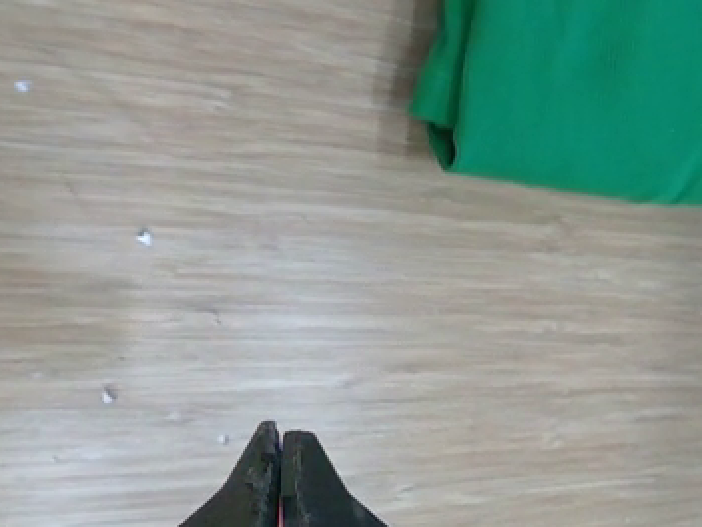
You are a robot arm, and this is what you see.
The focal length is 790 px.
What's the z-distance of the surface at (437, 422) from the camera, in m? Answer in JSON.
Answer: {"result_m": 0.317}
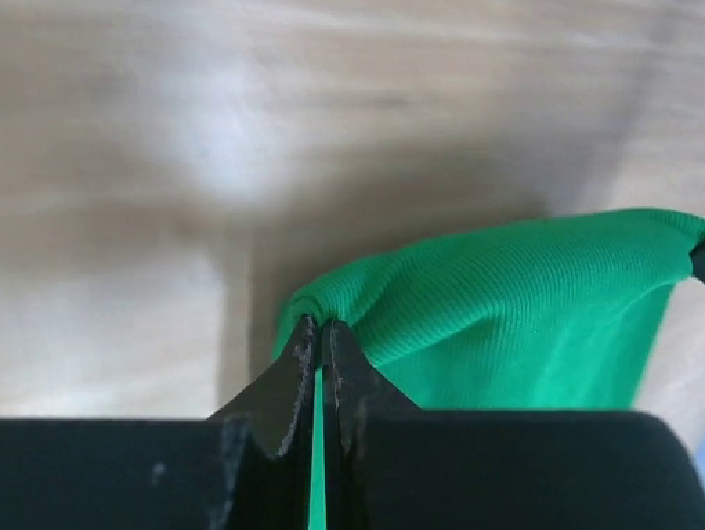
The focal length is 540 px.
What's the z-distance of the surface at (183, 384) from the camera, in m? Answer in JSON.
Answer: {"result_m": 0.173}
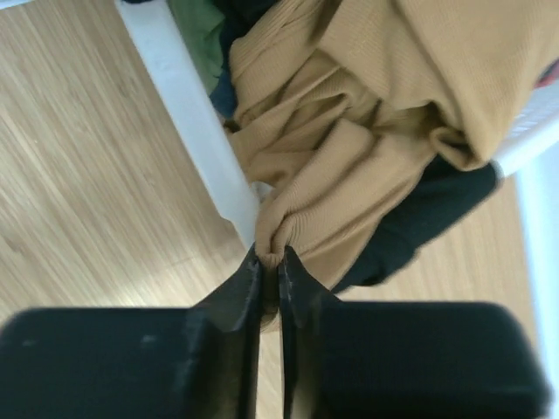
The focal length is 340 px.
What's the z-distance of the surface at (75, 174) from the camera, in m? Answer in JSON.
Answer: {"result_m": 0.213}
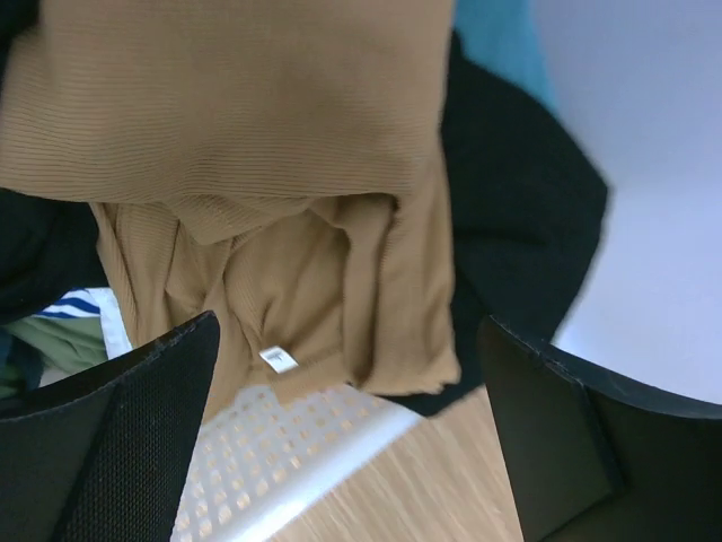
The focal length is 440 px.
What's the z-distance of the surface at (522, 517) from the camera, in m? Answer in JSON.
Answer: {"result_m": 0.115}
